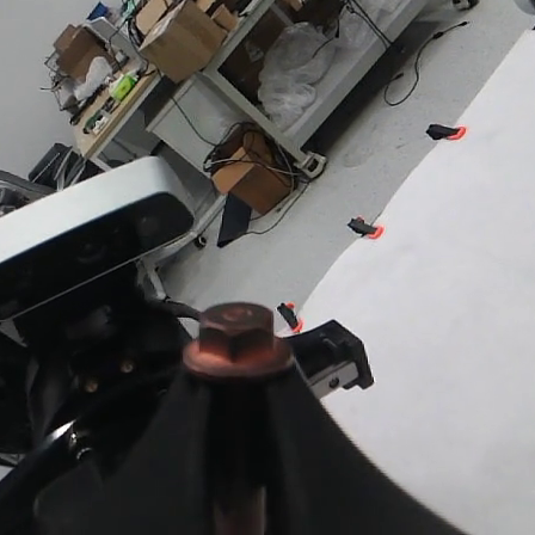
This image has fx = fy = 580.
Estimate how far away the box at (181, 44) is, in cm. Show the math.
Physical size ≈ 27.3 cm
Opposite edges: (159, 69), (207, 16)
Size in the image = √((207 - 159)² + (69 - 16)²) = 72 px
Depth = focal length × physical size / size in the image = 580 × 27.3 / 72 = 219.9 cm
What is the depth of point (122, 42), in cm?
267.2
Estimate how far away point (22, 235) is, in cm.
24.0
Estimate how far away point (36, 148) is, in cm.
362.5
